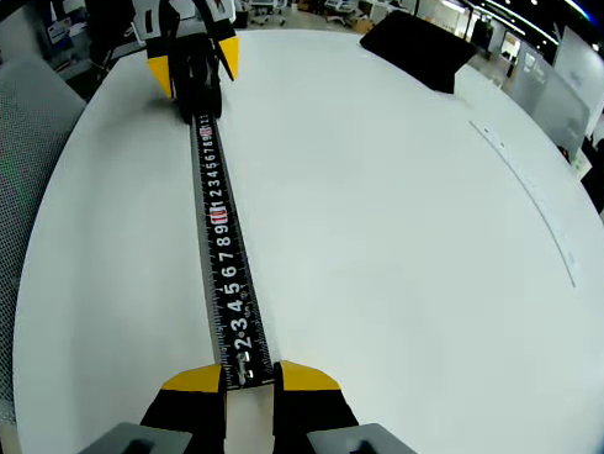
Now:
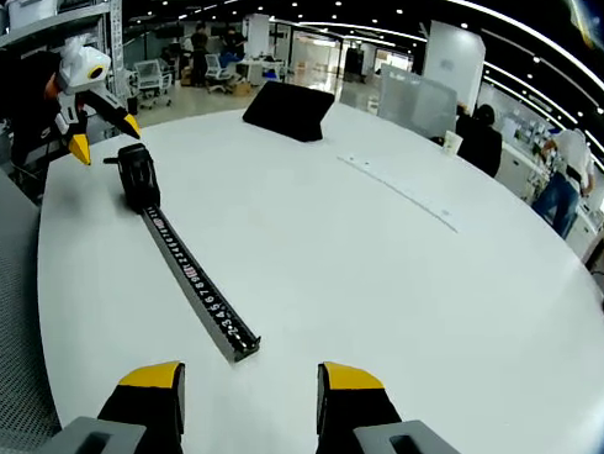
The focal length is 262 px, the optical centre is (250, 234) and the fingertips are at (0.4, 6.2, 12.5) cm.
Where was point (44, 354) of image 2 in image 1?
[19, 289]
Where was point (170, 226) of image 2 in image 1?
[219, 140]
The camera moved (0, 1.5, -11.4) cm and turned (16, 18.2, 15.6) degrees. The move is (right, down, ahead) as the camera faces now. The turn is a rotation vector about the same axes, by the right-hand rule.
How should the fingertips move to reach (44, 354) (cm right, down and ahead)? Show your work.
Match in image 1: (19, 289)
Lens distortion: too large to triangulate
Depth ≈ 17.3 cm
Right of the camera ≈ -19.8 cm
Down from the camera ≈ 11.5 cm
Offset = (right, down, depth) − fingertips = (-19.8, 11.5, 17.3) − (0.4, 6.2, 12.5) = (-20.2, 5.3, 4.8) cm
Between the fingers? no
